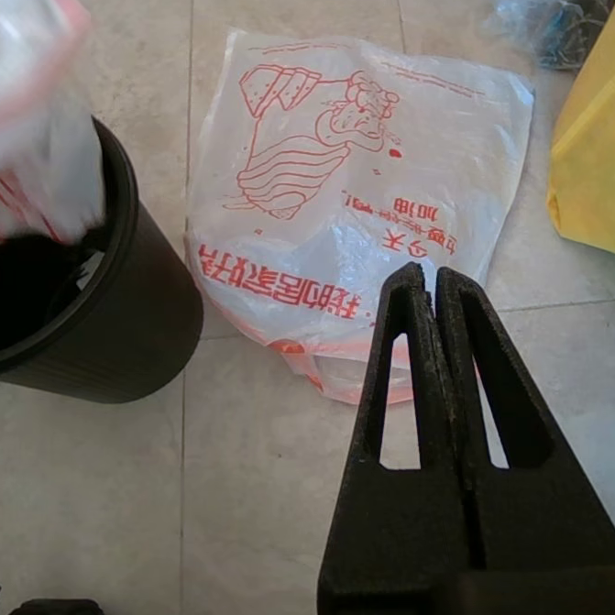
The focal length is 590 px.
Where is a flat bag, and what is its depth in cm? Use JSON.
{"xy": [356, 187], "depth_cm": 59.4}
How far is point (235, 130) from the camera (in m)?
0.684
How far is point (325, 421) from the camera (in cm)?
63.7
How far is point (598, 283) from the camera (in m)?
0.675
